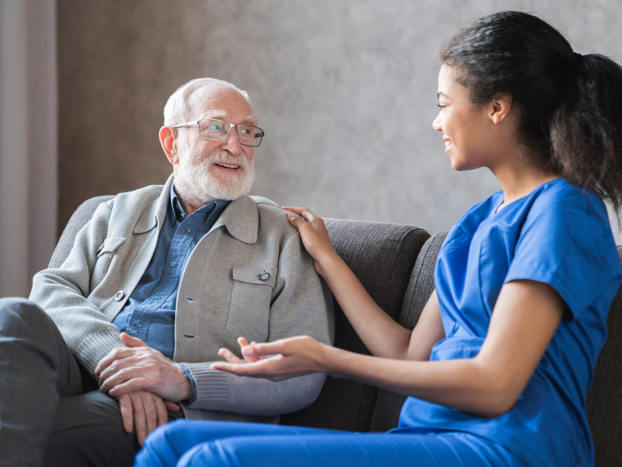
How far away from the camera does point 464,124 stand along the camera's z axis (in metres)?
1.17

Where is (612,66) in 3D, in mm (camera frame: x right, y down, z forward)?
(544, -301, 1087)

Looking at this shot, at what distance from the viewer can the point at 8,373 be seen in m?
1.08

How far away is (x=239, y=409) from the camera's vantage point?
138cm

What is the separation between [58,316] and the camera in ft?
4.89

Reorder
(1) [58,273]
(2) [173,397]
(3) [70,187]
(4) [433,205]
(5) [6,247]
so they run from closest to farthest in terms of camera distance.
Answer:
(2) [173,397]
(1) [58,273]
(4) [433,205]
(5) [6,247]
(3) [70,187]

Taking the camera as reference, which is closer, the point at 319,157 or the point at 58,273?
the point at 58,273

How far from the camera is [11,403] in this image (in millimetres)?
1044

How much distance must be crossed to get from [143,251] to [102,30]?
2199mm

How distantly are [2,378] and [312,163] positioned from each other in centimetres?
188

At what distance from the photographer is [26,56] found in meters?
3.04

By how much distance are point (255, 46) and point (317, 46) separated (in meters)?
0.38

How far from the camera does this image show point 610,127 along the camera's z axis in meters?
1.04

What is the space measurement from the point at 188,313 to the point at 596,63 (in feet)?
3.45

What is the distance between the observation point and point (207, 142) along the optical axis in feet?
5.81

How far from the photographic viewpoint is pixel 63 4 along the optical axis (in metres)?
3.48

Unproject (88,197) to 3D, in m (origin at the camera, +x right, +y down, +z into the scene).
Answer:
(-1.32, -0.21, 3.51)

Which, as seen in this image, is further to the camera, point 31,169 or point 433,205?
point 31,169

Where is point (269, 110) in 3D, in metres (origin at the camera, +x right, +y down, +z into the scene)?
(-0.20, -0.60, 2.89)

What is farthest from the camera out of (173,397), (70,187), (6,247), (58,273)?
(70,187)

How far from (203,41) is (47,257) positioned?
4.82 feet

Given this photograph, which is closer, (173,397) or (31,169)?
(173,397)

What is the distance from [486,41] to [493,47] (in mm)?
20
